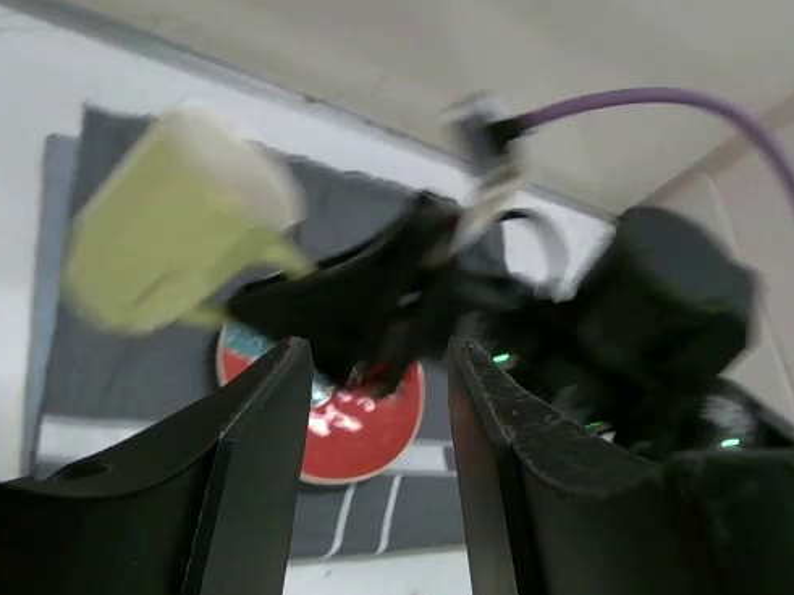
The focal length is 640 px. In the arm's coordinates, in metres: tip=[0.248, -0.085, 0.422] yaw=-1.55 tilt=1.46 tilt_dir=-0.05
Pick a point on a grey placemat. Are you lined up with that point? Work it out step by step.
Grey placemat: at (102, 384)
Going straight down, the gripper lands at: (83, 560)
Gap right in the picture ≈ -0.016 m, after correcting for the viewing angle (in raw pixels, the point is right of the landing spot)
Gap up in the picture ≈ 0.130 m
Picture right, in the arm's axes = (cos(yaw), sin(yaw)) = (cos(-1.55), sin(-1.55)) = (0.021, -1.000)
Picture up, in the arm's axes = (-sin(yaw), cos(yaw)) = (1.000, 0.021)
Move = gap right × picture right + gap up × picture up = -0.016 × (0.021, -1.000) + 0.130 × (1.000, 0.021) = (0.130, 0.019) m
New position = tip + move = (0.248, -0.085) + (0.130, 0.019) = (0.378, -0.066) m
Distance to move = √(0.130² + 0.019²) = 0.131 m
Lined up (within 0.02 m)? 0.131 ≥ 0.02, so no
